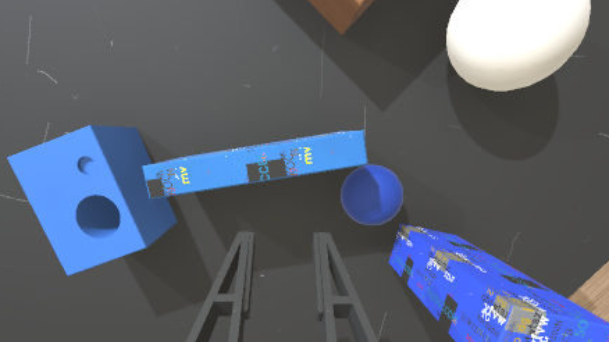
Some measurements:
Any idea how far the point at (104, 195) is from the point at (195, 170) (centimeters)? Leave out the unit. 5.7
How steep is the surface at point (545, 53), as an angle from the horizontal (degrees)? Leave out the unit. 36
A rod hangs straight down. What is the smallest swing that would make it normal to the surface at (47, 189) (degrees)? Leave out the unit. 0
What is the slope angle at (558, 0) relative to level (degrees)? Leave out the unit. 7
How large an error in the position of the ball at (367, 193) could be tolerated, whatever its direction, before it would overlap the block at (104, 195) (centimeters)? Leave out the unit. 11.7
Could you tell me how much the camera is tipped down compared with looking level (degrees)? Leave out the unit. 83
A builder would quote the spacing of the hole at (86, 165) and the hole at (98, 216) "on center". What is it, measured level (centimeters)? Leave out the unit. 2.8
